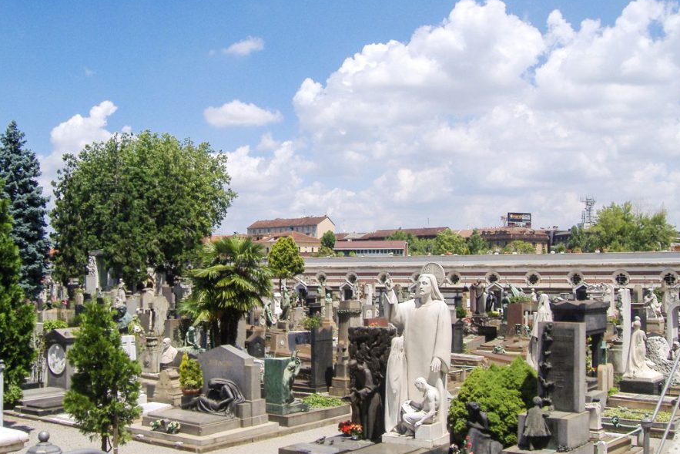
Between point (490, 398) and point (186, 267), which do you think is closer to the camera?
point (490, 398)

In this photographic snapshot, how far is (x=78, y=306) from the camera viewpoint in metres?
27.3

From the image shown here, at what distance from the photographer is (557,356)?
36.9ft

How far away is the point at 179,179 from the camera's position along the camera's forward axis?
44548mm

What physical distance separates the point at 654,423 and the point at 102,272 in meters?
36.4

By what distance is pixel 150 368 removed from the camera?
20883mm

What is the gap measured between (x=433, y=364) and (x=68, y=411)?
237 inches

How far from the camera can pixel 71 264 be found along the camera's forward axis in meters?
42.7

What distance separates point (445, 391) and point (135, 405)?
525cm

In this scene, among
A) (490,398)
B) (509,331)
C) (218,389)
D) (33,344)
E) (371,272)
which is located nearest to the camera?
(490,398)

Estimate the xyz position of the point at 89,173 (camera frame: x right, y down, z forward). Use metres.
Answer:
(-14.55, -3.09, 43.16)

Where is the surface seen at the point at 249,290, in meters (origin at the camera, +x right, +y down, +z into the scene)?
(-2.51, 1.79, 20.61)

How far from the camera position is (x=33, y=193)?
34.8m

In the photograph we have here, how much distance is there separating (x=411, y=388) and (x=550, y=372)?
2.72 meters

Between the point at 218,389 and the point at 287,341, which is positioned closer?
the point at 218,389

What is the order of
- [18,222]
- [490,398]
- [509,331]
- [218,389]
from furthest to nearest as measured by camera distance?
[18,222]
[509,331]
[218,389]
[490,398]

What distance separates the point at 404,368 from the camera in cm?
1303

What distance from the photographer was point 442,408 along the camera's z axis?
1270 centimetres

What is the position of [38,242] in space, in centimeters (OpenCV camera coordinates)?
(-1430, 73, 3530)

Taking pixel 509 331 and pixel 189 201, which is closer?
pixel 509 331

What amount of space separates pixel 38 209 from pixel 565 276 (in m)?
32.3

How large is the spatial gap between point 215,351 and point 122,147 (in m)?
32.3

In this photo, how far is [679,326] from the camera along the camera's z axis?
923 inches
